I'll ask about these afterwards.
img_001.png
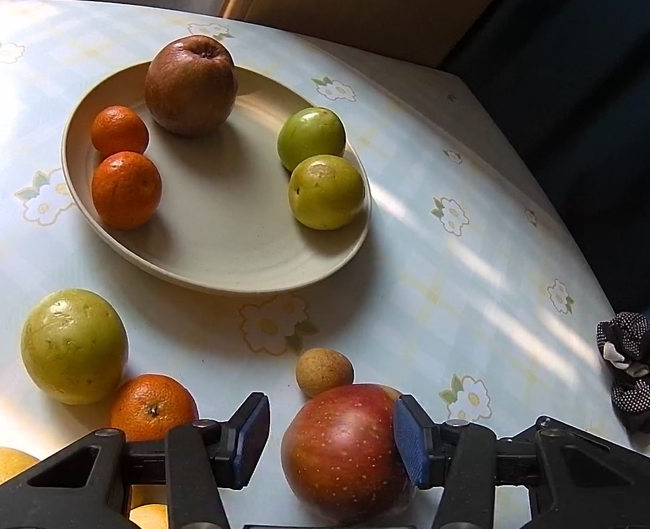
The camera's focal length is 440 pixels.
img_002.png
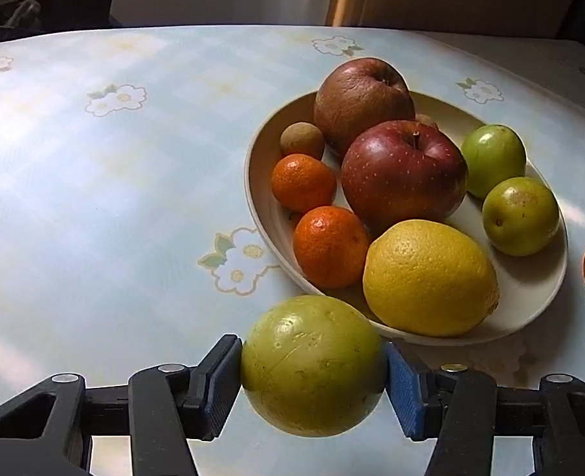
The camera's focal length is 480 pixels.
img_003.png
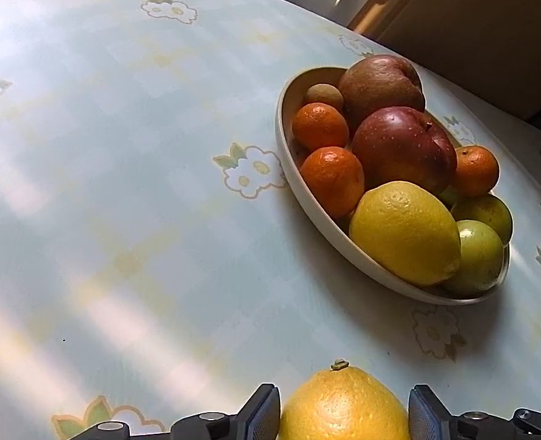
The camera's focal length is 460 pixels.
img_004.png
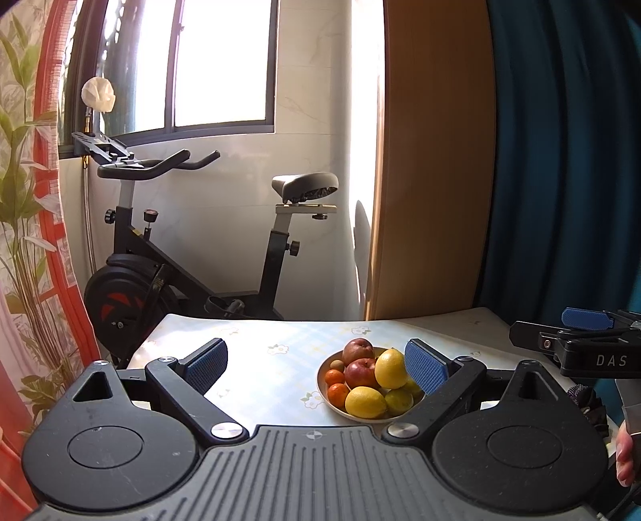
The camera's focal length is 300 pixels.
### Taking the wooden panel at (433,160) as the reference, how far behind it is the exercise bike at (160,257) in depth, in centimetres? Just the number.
30.8

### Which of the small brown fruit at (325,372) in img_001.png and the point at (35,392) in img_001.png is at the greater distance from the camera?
small brown fruit at (325,372) in img_001.png

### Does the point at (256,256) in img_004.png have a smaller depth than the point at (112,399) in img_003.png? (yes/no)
no

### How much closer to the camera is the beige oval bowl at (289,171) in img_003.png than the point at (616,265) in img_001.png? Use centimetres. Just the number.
22.5

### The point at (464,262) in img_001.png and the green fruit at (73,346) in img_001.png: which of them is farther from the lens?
point at (464,262) in img_001.png

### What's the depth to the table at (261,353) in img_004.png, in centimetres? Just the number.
54.6

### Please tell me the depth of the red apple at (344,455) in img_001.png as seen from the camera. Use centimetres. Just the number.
12.9

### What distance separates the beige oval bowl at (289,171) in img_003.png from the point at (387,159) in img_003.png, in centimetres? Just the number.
5.2

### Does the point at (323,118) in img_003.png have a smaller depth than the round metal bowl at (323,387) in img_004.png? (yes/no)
yes

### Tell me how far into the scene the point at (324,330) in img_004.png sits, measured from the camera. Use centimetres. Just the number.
62.2

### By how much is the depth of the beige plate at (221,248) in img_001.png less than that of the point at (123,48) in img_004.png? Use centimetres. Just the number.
76.7

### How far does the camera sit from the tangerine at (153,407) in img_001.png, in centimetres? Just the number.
14.2

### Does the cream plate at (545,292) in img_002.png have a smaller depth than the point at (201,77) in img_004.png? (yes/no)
yes

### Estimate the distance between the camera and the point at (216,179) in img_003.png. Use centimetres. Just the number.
22.8

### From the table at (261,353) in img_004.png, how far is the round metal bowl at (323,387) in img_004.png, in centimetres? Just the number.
15.6

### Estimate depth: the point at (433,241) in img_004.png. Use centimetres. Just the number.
63.7

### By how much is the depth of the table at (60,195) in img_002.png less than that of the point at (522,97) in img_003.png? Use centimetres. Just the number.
30.5

